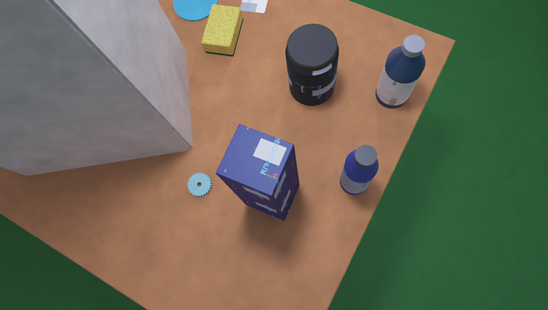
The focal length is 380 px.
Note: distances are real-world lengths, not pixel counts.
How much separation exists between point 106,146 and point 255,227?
0.290m

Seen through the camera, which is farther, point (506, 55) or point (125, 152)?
point (506, 55)

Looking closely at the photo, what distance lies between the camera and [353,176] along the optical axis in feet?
1.837

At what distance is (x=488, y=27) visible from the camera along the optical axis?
4.784ft

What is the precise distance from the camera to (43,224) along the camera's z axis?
702 millimetres

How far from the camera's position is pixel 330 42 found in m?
0.596

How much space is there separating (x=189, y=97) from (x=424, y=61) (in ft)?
1.411

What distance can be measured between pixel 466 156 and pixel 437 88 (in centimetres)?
27.2

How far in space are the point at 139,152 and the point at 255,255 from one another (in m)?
0.281

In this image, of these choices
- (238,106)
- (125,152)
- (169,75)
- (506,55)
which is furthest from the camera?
(506,55)

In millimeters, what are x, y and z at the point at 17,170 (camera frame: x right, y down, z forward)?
(-471, 28, 699)

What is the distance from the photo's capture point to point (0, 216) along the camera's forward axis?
1.419m

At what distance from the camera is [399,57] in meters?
0.581

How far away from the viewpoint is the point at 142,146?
668mm

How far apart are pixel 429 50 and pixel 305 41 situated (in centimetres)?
28.3

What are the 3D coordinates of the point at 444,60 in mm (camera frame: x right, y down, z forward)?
(324, -180, 723)

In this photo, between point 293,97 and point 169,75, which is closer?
point 169,75

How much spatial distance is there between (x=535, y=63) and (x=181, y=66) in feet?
4.369

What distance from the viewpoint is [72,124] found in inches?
21.79

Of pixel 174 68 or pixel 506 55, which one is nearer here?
pixel 174 68

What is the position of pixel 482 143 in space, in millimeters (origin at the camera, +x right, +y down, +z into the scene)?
(728, -42, 1329)

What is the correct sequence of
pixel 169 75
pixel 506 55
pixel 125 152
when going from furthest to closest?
1. pixel 506 55
2. pixel 125 152
3. pixel 169 75

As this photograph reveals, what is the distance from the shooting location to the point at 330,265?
63.3 cm
